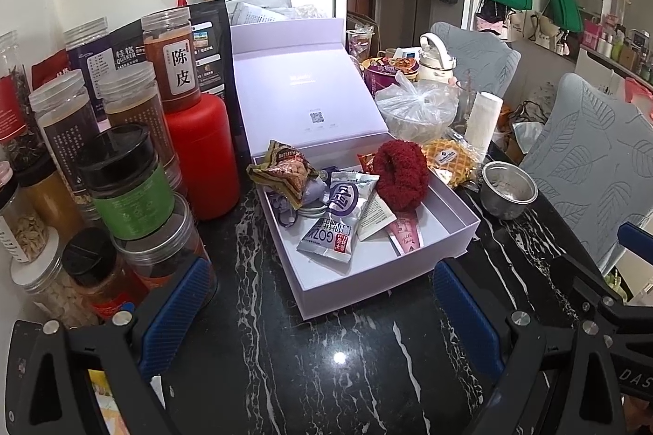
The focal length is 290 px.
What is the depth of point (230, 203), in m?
0.381
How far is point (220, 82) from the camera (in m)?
0.408
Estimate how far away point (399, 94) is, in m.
0.473
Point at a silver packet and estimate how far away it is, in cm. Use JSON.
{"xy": [329, 238], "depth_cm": 32.1}
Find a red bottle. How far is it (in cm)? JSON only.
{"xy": [202, 139], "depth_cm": 30.7}
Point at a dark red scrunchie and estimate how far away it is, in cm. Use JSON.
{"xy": [399, 164], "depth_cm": 35.6}
